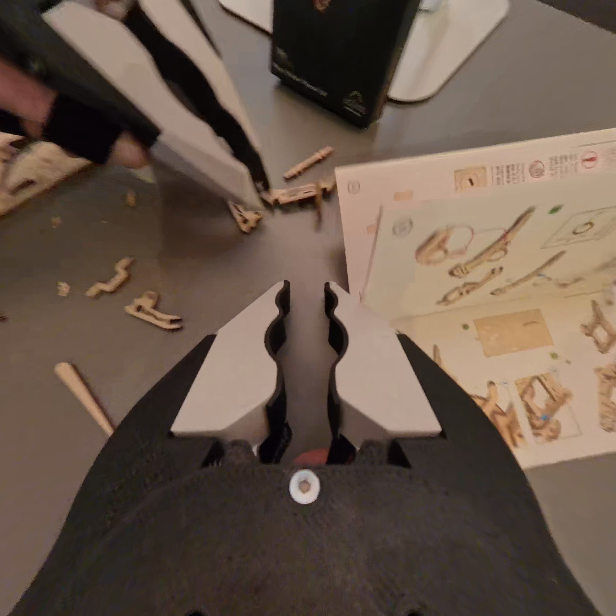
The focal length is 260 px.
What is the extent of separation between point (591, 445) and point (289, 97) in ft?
0.978

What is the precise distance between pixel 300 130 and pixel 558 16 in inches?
10.14

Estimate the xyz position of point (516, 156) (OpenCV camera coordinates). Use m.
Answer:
(0.106, -0.077, 0.131)

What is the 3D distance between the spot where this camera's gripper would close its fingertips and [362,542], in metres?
0.122

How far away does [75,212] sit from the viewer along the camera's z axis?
0.177 m

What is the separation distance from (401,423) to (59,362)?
7.39 inches

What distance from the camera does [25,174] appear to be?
179mm

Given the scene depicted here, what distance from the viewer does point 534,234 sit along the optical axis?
10.8 centimetres

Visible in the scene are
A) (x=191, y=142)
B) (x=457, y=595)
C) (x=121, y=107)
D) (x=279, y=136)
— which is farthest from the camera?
(x=279, y=136)

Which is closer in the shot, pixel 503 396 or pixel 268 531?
pixel 268 531

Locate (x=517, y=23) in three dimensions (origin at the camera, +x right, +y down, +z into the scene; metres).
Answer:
(0.183, -0.248, 0.225)

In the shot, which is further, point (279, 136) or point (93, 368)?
point (279, 136)

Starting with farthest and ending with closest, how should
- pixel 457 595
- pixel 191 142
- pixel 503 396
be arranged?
pixel 503 396
pixel 191 142
pixel 457 595

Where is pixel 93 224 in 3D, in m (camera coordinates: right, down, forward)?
(-0.145, -0.056, 0.174)

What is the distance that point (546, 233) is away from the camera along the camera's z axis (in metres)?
0.108

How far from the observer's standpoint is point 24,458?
13.6cm

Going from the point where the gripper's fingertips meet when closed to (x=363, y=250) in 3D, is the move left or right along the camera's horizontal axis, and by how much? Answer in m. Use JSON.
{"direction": "right", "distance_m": 0.030}

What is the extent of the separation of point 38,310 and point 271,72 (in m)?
0.233

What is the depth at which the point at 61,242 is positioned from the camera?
0.560 ft

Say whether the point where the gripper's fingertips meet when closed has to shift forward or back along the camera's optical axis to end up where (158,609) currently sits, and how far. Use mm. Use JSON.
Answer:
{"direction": "back", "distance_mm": 116}

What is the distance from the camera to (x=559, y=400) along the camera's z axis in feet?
0.461

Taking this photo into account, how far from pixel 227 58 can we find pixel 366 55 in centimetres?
13.2

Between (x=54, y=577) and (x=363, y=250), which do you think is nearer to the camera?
(x=54, y=577)

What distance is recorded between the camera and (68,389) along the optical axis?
0.146 meters

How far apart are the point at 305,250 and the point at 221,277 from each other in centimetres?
5.6

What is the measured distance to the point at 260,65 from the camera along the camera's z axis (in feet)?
0.704

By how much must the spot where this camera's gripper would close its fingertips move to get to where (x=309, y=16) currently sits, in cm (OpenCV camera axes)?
(0.0, -16.6, 0.8)
